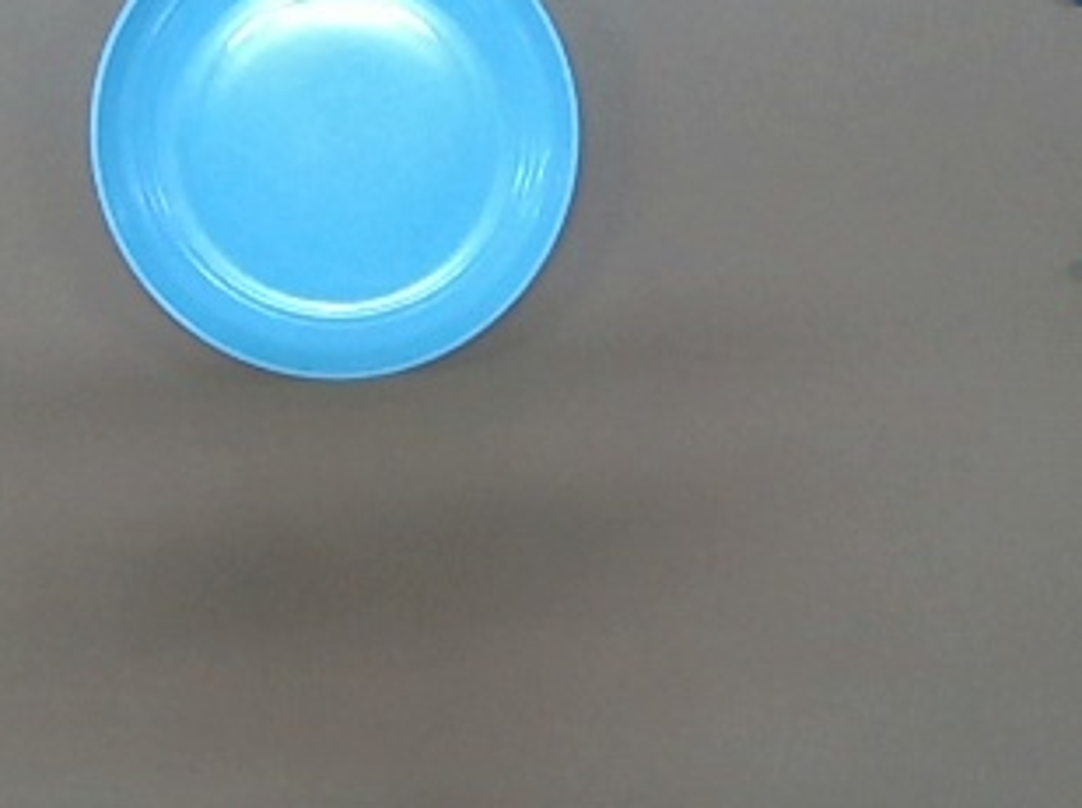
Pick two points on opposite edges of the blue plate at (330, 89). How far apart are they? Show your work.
True size ≈ 19.7 cm
Opposite edges: (92, 132), (576, 132)
Apparent size = 576 - 92 = 484 px
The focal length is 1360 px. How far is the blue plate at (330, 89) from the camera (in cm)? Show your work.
Depth = focal length * true size / apparent size = 1360 * 19.7 / 484 = 55.4 cm
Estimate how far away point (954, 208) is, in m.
0.584
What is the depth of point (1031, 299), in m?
0.594
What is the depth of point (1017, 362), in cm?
59.9
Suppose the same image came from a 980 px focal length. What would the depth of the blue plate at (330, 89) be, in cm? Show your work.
Depth = focal length * true size / apparent size = 980 * 19.7 / 484 = 39.9 cm
